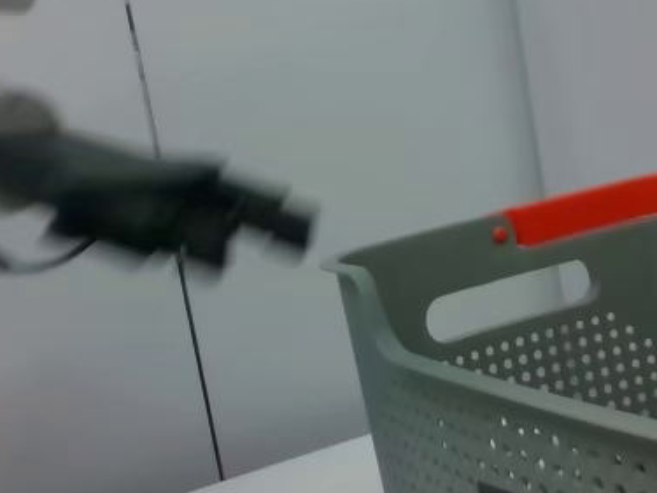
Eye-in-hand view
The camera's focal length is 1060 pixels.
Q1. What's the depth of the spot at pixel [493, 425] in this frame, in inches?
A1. Around 15.6 in.

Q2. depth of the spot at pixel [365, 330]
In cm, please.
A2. Around 47.9 cm.

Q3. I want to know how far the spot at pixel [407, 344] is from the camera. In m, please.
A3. Around 0.572 m.

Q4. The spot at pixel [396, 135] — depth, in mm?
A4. Around 919 mm.

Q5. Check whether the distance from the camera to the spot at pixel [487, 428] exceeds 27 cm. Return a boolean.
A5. True

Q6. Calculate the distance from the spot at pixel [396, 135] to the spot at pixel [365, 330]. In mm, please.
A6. Around 461 mm.

